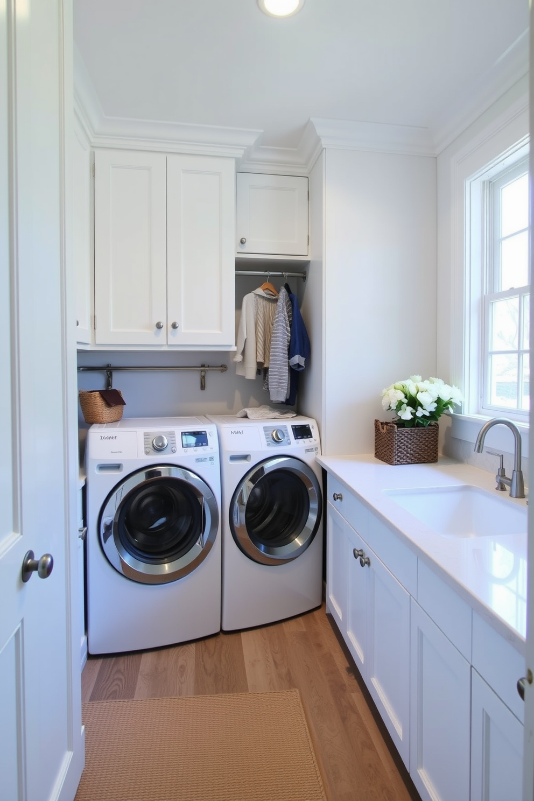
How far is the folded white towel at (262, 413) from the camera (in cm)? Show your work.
Opposite edges: (236, 414), (296, 414)
Physical span ≈ 33.9 cm
Span in pixels = 296 - 236 = 60 px
Focal length ≈ 420 px
Distance = focal length × physical span / span in pixels = 420 × 33.9 / 60 = 237.3 cm
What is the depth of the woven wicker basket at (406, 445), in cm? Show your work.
Opposite edges: (374, 442), (438, 442)
Physical span ≈ 30.0 cm
Span in pixels = 438 - 374 = 64 px
Distance = focal length × physical span / span in pixels = 420 × 30.0 / 64 = 196.9 cm
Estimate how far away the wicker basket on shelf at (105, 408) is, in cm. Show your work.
Opposite edges: (80, 405), (125, 405)
Physical span ≈ 22.2 cm
Span in pixels = 125 - 80 = 45 px
Distance = focal length × physical span / span in pixels = 420 × 22.2 / 45 = 207.2 cm
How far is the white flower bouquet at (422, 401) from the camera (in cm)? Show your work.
Opposite edges: (389, 411), (456, 387)
Physical span ≈ 32.6 cm
Span in pixels = √((456 - 389)² + (411 - 387)²) = 71 px
Distance = focal length × physical span / span in pixels = 420 × 32.6 / 71 = 192.8 cm
